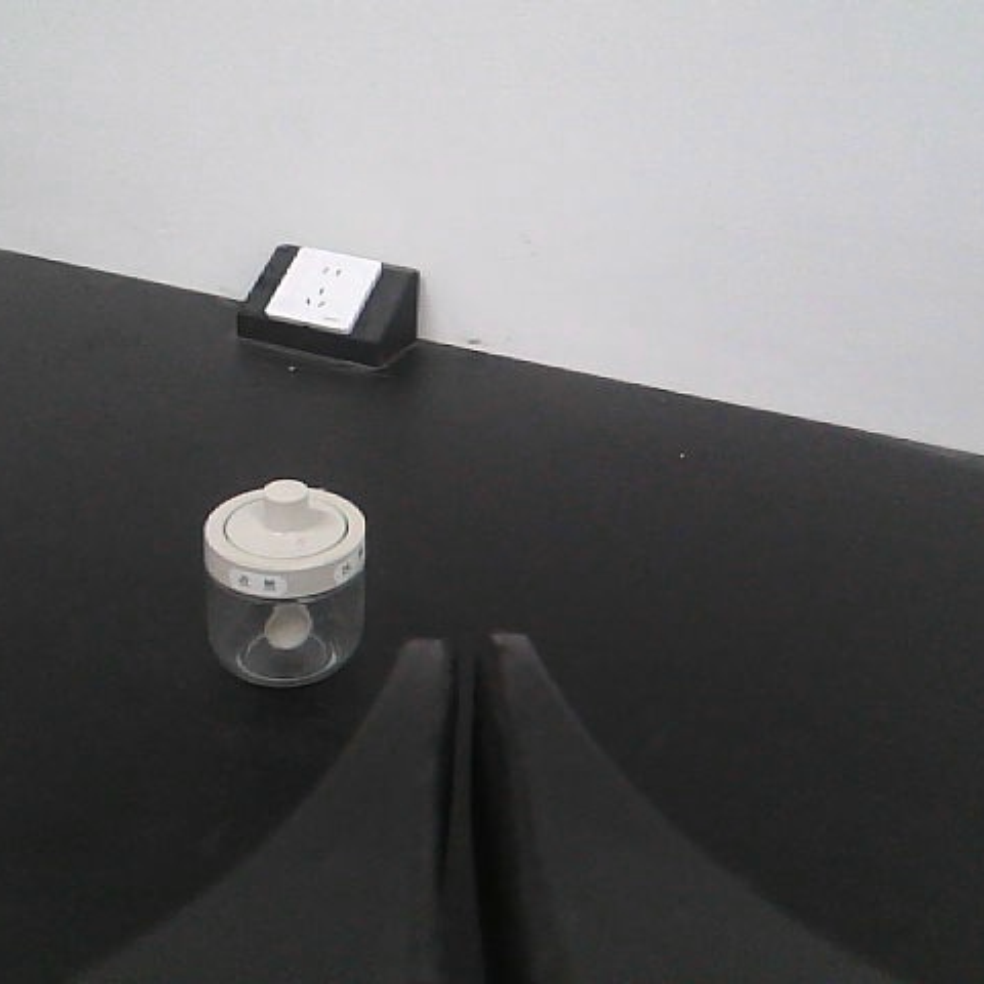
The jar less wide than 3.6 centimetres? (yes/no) no
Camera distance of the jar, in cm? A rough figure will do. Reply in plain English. Somewhere near 49 centimetres.
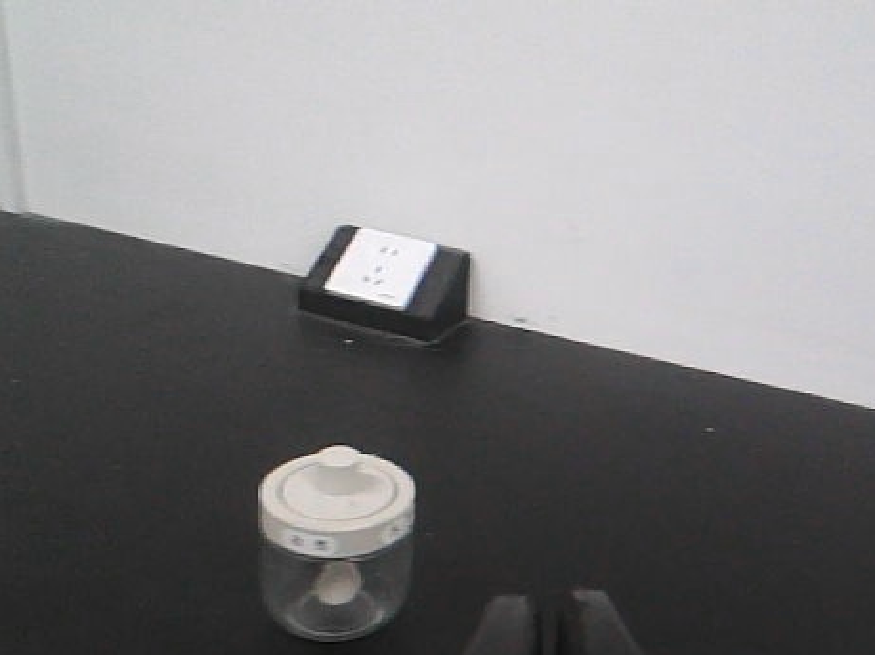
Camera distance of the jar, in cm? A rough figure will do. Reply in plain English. Somewhere near 48 centimetres.
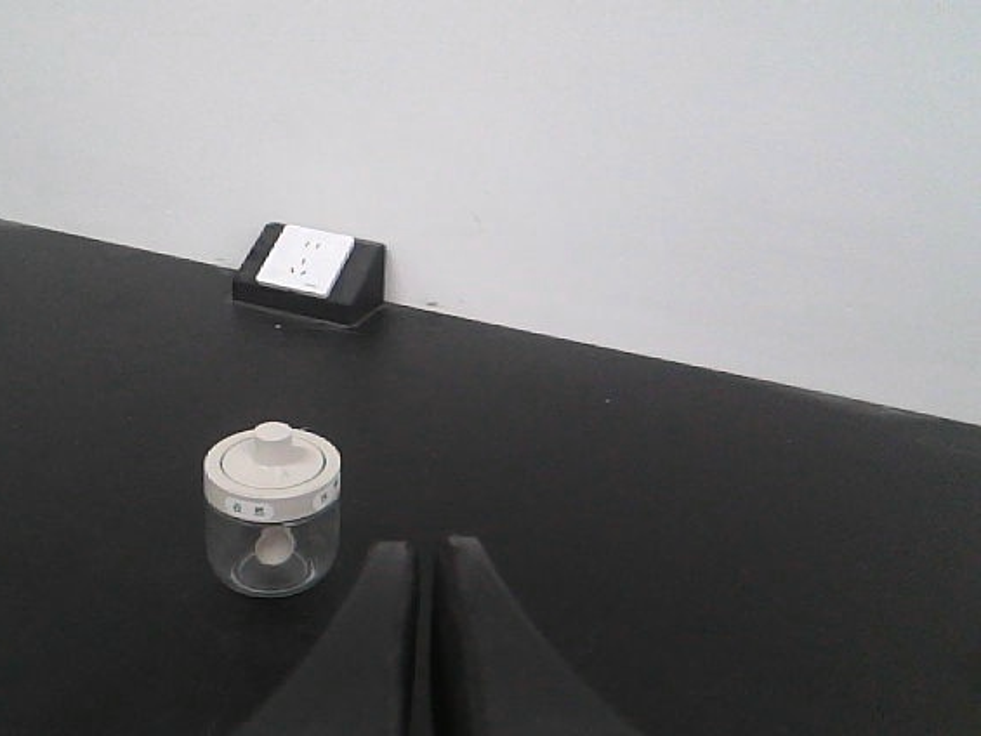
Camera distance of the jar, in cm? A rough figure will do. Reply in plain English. Somewhere near 49 centimetres.
